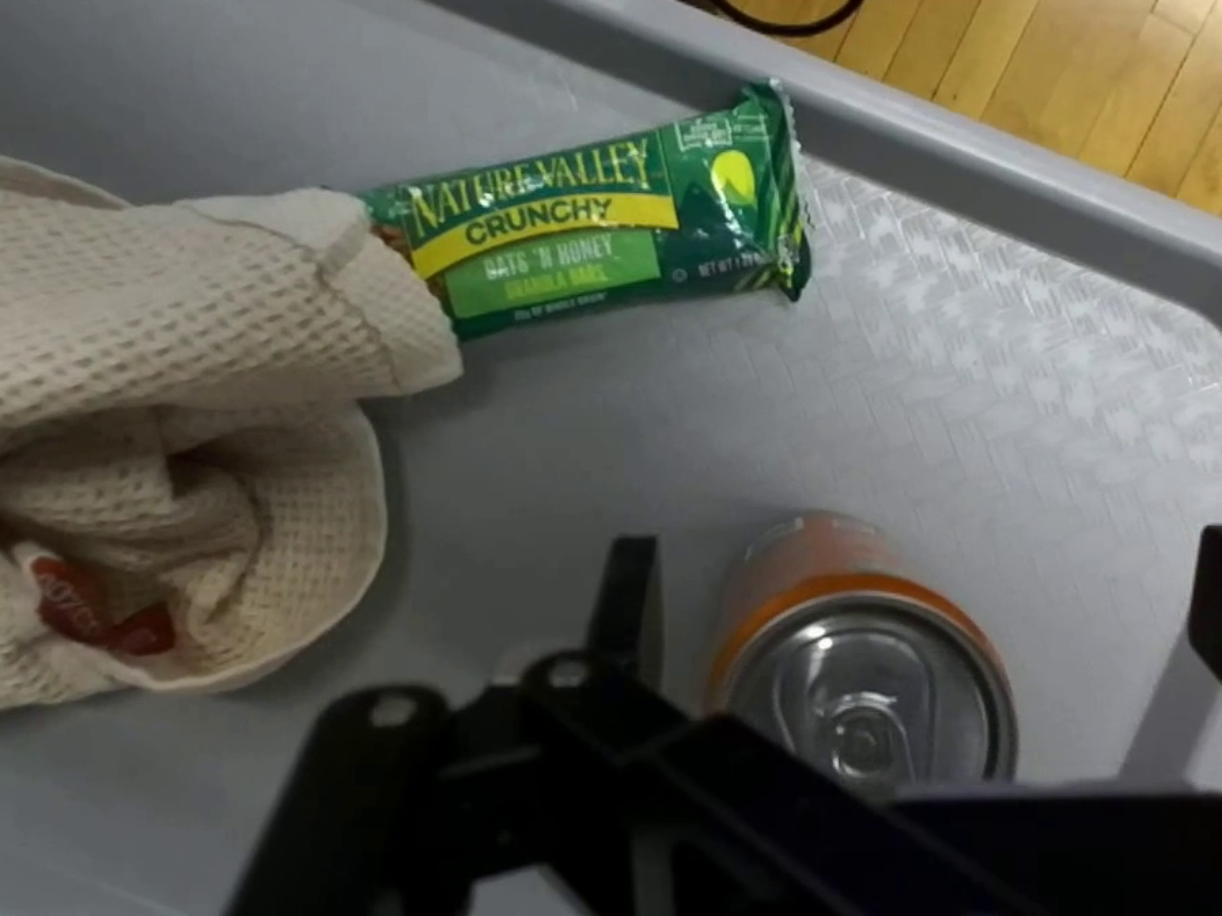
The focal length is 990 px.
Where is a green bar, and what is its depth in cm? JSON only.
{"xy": [597, 218], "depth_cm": 24.5}
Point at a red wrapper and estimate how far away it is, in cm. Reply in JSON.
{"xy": [71, 602], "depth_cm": 21.4}
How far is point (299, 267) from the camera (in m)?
0.218
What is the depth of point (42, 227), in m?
0.223
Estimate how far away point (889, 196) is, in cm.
26.7
